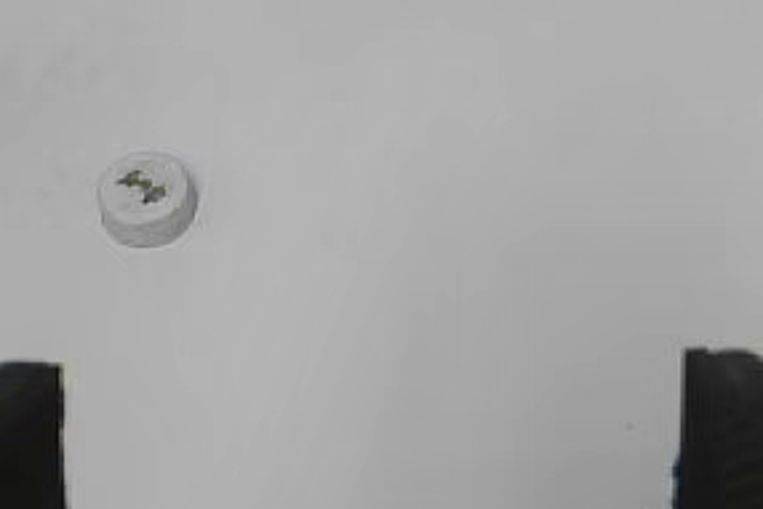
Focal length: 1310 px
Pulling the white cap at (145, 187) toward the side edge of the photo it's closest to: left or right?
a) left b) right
a
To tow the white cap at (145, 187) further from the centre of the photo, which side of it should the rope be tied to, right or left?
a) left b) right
a
